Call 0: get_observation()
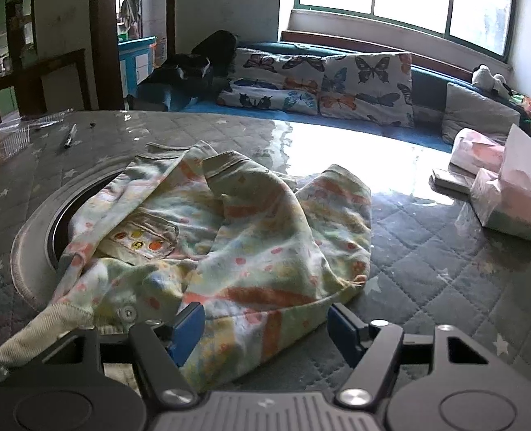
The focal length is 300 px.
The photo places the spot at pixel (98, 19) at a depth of 192 cm.
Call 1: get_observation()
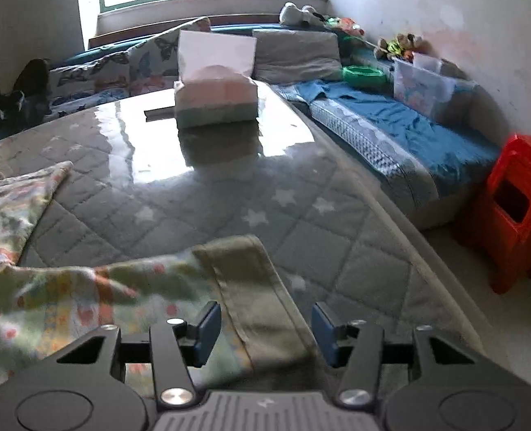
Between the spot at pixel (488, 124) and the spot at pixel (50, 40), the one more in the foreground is the spot at pixel (488, 124).
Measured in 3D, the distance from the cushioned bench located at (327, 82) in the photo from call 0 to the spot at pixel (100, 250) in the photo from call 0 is 178 cm.
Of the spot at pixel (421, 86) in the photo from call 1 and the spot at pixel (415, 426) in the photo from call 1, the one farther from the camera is the spot at pixel (421, 86) in the photo from call 1.
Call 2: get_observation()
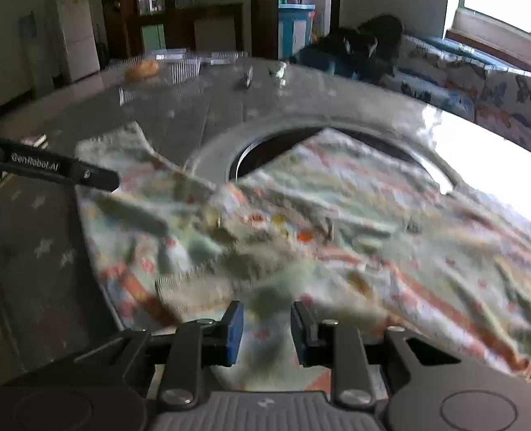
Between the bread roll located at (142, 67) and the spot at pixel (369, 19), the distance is 183 cm.
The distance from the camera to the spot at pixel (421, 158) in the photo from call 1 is 100 cm.
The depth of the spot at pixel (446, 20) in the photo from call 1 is 125 cm.
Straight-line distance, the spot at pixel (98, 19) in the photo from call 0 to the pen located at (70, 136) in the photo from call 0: 236 cm.
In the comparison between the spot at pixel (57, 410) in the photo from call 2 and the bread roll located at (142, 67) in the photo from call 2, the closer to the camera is the spot at pixel (57, 410) in the photo from call 2.
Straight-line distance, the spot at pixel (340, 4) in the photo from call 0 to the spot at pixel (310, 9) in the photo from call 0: 28 cm.
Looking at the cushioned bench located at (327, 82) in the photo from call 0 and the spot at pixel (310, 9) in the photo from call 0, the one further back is the spot at pixel (310, 9) in the photo from call 0.
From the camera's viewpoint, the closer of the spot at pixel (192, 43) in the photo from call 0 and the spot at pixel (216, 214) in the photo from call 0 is the spot at pixel (216, 214) in the photo from call 0.
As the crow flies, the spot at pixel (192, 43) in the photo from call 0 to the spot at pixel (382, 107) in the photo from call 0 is 142 cm.
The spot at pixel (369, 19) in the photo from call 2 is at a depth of 173 cm.
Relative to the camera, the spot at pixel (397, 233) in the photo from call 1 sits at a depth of 24 cm.
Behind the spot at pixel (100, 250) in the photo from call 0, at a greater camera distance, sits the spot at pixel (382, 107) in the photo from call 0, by 142 cm.
